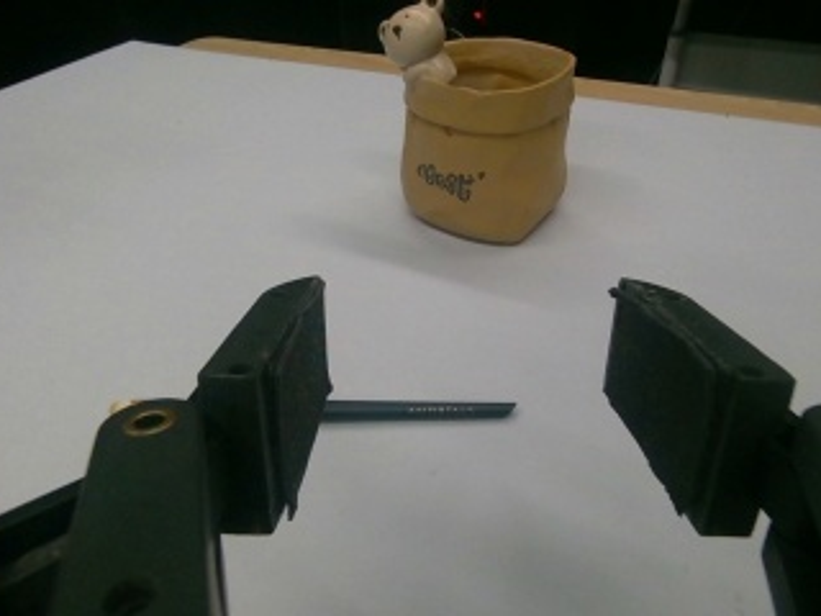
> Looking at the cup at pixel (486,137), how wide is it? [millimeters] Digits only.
74
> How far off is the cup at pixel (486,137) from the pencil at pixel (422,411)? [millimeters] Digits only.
120
